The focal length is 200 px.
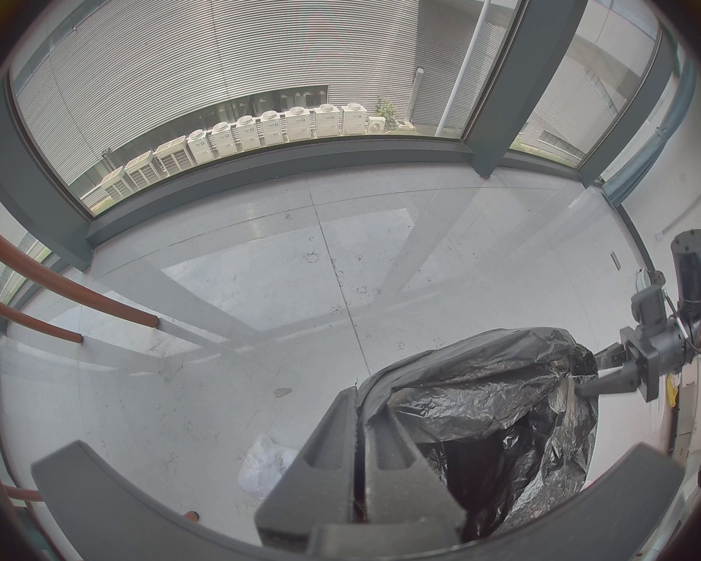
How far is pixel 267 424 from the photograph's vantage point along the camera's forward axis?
0.970 ft

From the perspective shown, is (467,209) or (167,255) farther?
(467,209)

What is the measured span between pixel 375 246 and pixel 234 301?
1.083 ft

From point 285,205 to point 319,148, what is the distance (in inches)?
8.23

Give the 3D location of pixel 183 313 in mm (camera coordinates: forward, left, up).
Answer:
(358, 354, -67)

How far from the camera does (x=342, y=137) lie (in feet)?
1.808

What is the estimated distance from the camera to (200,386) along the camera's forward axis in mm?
305

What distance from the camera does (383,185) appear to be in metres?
0.555

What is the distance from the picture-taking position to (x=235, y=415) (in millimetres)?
294

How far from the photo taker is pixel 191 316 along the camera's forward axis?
1.170ft

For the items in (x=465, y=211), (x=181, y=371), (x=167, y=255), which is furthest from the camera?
(x=465, y=211)

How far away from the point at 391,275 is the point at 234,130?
55.2 cm

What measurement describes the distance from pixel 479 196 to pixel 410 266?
0.414 meters

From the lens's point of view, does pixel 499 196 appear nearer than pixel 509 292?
No

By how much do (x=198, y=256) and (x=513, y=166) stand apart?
4.225 feet

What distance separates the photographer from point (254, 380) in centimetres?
32.5

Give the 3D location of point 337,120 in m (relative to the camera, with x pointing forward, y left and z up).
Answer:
(0.498, 0.039, 0.458)

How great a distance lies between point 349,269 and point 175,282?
15.93 inches

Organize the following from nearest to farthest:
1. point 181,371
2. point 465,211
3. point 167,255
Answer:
point 181,371, point 167,255, point 465,211

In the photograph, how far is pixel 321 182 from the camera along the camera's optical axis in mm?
538

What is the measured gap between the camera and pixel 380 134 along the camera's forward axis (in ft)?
1.884

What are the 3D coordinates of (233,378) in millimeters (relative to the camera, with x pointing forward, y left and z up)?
(321, 216, -179)

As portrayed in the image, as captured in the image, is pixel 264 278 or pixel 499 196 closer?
pixel 264 278
